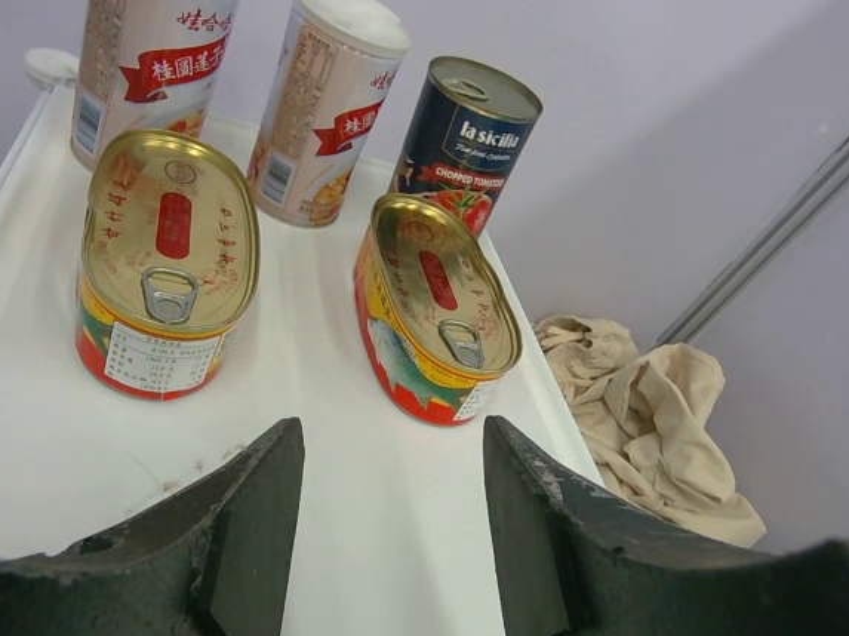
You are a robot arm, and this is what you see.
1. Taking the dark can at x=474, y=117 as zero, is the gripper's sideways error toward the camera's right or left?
Left.
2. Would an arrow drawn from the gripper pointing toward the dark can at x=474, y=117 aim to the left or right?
Right.
